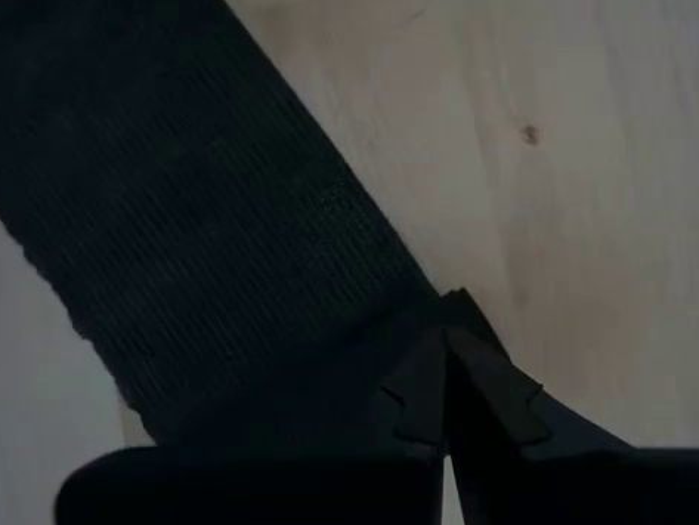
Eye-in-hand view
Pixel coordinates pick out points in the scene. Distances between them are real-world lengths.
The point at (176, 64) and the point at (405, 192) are 0.082 m apart.
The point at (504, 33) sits 0.141 m from the camera.
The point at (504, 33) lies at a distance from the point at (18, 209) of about 0.161 m.
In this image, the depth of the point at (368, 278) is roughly 0.143 m.
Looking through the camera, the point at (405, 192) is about 0.145 m away.
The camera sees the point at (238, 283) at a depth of 0.149 m.
